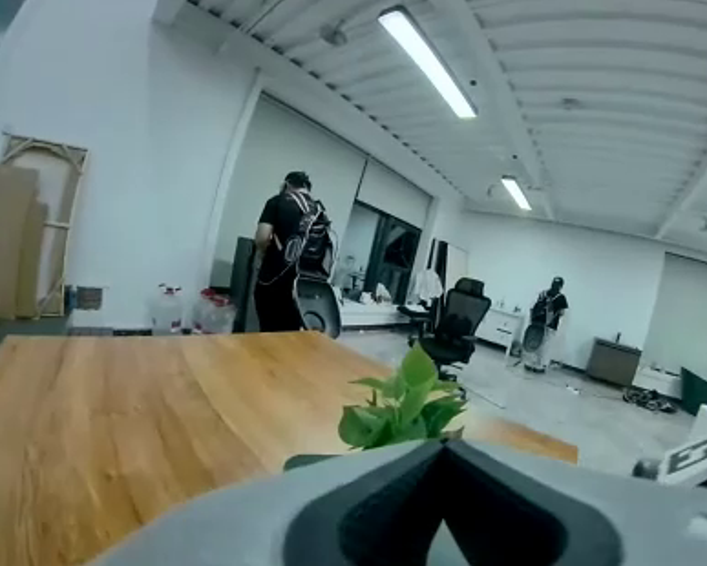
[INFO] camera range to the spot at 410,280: 5.28 metres
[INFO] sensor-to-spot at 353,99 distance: 3.16 metres
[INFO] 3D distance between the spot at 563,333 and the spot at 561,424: 2.42 metres
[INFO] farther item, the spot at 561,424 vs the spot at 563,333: The spot at 563,333
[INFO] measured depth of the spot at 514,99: 2.00 metres
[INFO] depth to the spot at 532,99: 1.92 metres
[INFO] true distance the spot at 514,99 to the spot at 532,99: 0.17 metres
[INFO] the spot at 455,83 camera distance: 1.79 metres
